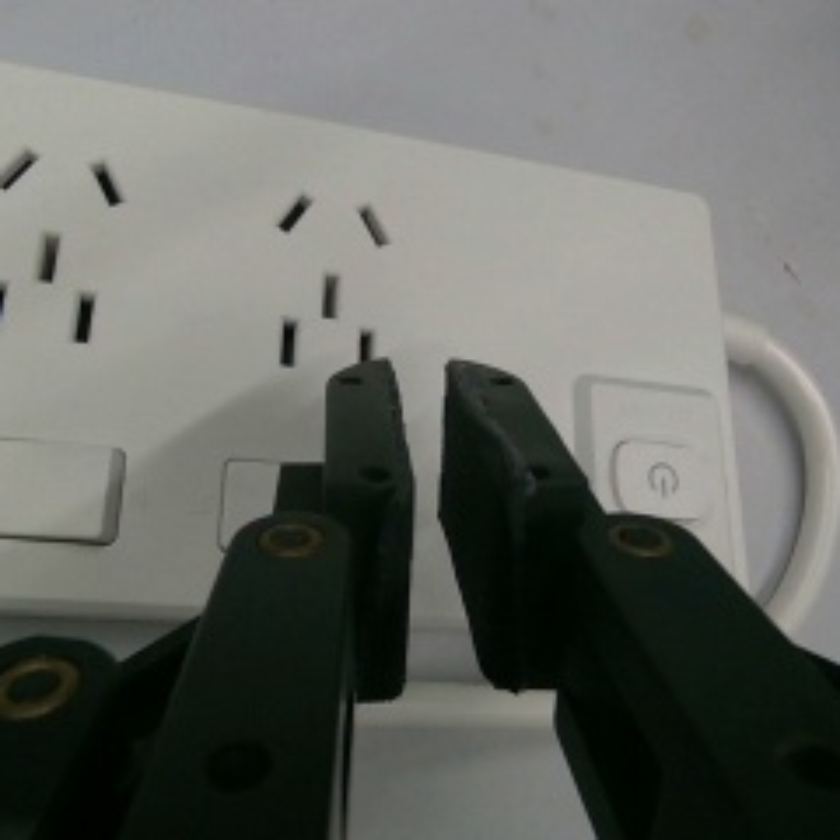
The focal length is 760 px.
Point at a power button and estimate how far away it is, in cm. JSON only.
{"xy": [659, 470], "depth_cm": 12.9}
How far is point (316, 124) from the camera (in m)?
0.131
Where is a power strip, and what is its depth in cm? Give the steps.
Location: (15, 285)
Edge pixels: (168, 614), (193, 100)
Size in pixels = √((193 - 168)² + (614 - 100)²) = 515 px
True size ≈ 8.3 cm
Depth = focal length × true size / size in pixels = 760 × 8.3 / 515 = 12.2 cm
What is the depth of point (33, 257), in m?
0.114
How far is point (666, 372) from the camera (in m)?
0.136
